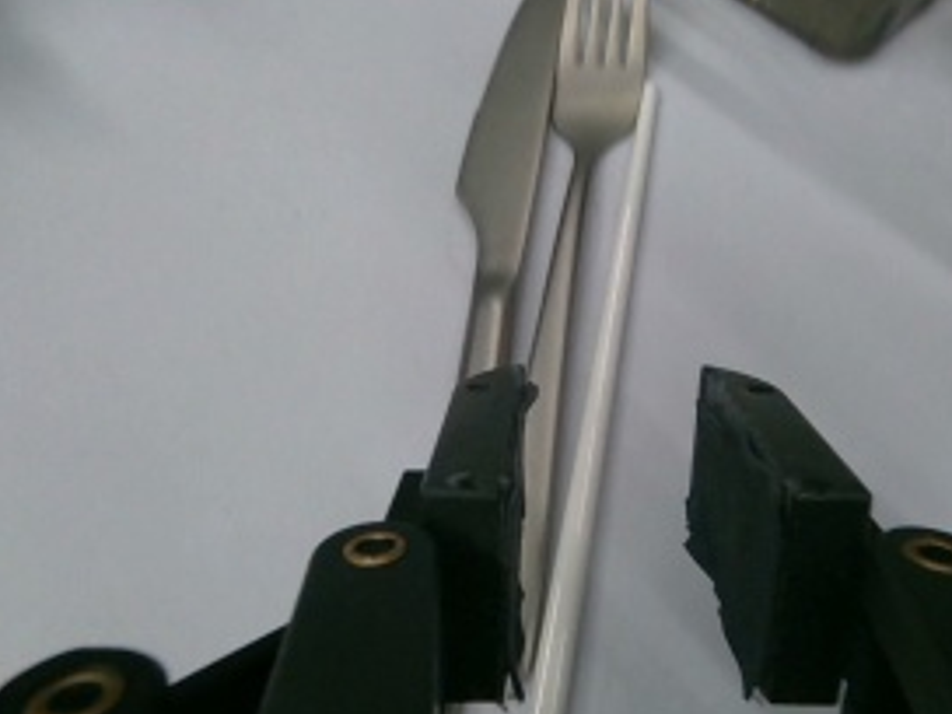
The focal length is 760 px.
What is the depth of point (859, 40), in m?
0.192
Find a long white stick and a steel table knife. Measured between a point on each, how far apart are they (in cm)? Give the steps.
Long white stick: at (575, 544), depth ≈ 15.8 cm
Steel table knife: at (502, 152), depth ≈ 19.7 cm
Gap across the image ≈ 9.4 cm
Depth gap = 19.7 - 15.8 = 3.9 cm
Distance = √(gap across the image² + depth gap²) = √(9.4² + 3.9²) = 10.2 cm
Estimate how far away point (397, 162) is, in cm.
20.3
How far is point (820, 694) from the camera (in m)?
0.075
